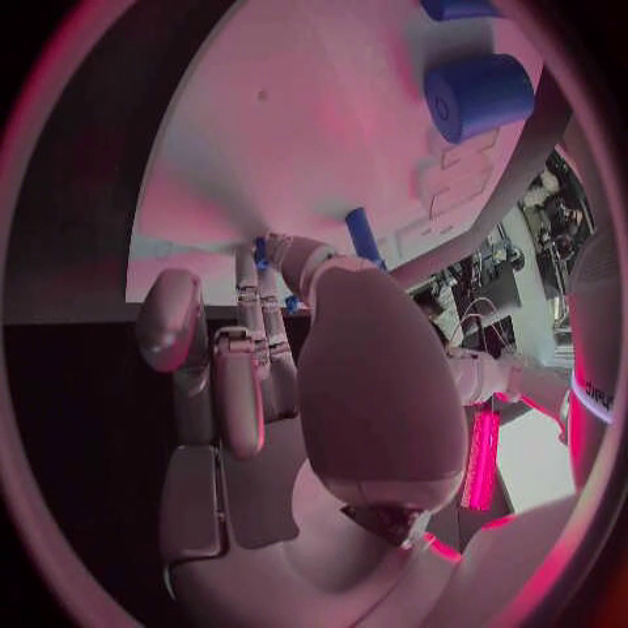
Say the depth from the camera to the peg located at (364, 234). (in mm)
Approx. 116 millimetres.

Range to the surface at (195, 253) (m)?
Approx. 0.108 metres.

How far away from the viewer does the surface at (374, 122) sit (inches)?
Approx. 2.7 inches.

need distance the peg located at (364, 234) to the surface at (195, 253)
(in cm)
Approx. 12.1 centimetres.

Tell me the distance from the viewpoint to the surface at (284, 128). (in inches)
Approx. 2.5 inches.

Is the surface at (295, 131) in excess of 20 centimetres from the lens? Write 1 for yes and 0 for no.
0

